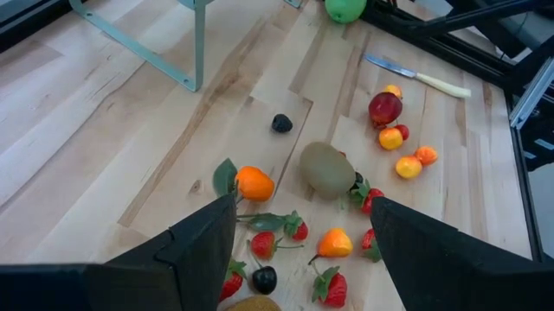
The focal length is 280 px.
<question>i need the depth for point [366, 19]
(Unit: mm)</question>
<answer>571 millimetres</answer>
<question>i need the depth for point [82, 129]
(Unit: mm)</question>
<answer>305 millimetres</answer>
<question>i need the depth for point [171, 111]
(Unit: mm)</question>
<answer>346 millimetres</answer>
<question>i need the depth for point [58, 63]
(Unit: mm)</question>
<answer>337 millimetres</answer>
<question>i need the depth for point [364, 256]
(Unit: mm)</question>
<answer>317 millimetres</answer>
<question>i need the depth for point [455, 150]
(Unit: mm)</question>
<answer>450 millimetres</answer>
